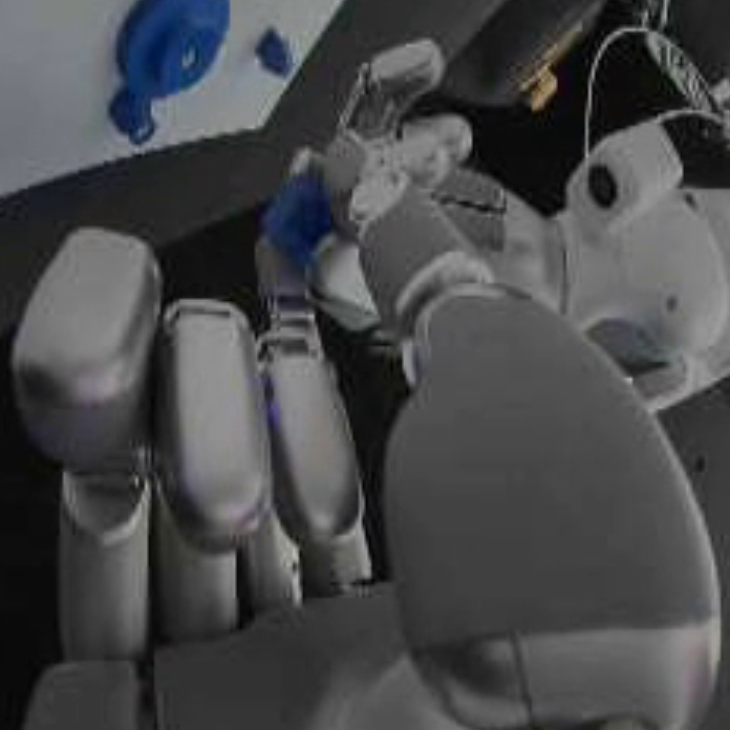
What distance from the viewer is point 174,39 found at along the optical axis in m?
0.16

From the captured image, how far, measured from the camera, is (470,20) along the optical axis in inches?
20.19

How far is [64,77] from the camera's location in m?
0.14

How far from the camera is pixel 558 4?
104.9cm

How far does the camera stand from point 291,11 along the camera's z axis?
23.6cm

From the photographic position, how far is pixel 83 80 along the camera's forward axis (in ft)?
0.50

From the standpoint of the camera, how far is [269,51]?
0.24 metres

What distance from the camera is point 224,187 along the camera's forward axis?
0.40 meters

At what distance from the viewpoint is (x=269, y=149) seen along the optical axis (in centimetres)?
40.7

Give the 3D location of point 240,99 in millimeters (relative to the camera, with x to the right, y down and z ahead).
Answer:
(-91, -156, 279)

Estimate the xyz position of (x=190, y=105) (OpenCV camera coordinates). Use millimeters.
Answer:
(-112, -133, 238)
